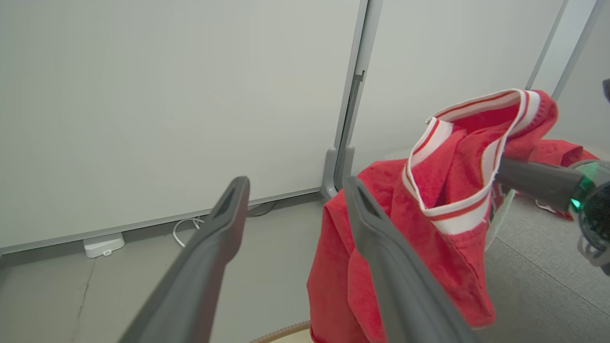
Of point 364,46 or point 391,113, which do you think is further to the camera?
point 391,113

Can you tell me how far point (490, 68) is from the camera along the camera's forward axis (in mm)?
1064

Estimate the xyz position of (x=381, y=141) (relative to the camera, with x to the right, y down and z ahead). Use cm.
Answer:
(30.5, -11.8, 99.1)

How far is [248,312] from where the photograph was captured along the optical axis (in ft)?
1.96

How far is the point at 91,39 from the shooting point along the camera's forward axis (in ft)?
1.55

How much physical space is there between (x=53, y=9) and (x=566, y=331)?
0.95 meters

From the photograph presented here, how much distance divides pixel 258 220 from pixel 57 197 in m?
0.54

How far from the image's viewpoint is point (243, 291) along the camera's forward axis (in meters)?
0.64

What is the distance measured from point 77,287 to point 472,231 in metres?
0.83

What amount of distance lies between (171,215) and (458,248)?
30.49 inches

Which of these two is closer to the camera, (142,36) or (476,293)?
(476,293)

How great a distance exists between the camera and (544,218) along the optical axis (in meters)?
0.40

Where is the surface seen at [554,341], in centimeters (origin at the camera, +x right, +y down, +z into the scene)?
(32.5, 22.2, 30.7)

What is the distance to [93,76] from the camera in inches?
19.85

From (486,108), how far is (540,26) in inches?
56.38

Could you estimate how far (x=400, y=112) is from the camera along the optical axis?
37.70 inches

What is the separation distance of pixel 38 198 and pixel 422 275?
0.82 meters

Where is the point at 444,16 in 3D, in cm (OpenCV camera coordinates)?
(47.6, -52.7, 82.3)

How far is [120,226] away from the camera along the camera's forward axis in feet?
2.24

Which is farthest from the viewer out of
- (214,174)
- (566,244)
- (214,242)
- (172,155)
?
(214,174)

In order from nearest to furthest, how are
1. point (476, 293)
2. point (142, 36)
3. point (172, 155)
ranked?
point (476, 293), point (142, 36), point (172, 155)

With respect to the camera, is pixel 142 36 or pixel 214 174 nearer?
pixel 142 36

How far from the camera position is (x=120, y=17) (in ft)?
1.57
